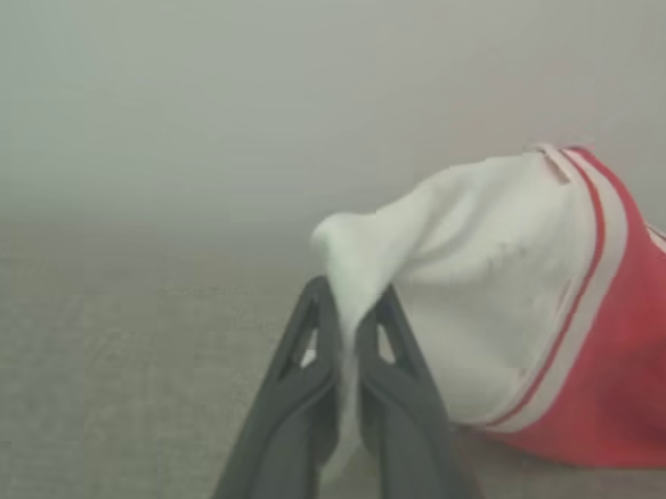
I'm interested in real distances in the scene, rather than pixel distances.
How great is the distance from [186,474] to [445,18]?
0.32 m

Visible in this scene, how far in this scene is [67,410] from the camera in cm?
21.0

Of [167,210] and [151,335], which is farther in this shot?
[167,210]

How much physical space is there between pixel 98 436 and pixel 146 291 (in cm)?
9.2

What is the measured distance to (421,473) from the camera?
2.57 inches

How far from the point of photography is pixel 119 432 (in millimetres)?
204

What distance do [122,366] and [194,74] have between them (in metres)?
0.25

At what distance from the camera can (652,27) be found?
14.21 inches

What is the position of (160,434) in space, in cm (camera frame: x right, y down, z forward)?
(-6.3, 6.7, 20.6)

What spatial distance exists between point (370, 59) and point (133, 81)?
0.570 feet

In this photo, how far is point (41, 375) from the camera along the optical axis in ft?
0.73

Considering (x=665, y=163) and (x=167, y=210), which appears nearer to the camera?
(x=665, y=163)

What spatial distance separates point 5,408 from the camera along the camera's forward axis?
0.21 m

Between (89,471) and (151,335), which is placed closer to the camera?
(89,471)

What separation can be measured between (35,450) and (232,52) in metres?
0.29

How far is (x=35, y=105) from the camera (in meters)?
0.44

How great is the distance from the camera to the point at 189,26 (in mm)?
392

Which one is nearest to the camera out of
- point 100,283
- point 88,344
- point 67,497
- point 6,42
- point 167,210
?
point 67,497

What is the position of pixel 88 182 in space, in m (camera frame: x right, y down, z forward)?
(-0.200, -0.055, 0.470)

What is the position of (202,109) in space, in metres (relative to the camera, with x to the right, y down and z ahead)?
(-0.098, -0.105, 0.425)

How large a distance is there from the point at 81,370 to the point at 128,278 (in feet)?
0.23

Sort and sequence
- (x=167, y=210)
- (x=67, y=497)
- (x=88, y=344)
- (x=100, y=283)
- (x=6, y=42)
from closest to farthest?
(x=67, y=497)
(x=88, y=344)
(x=100, y=283)
(x=6, y=42)
(x=167, y=210)

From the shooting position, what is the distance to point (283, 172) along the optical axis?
1.470 ft
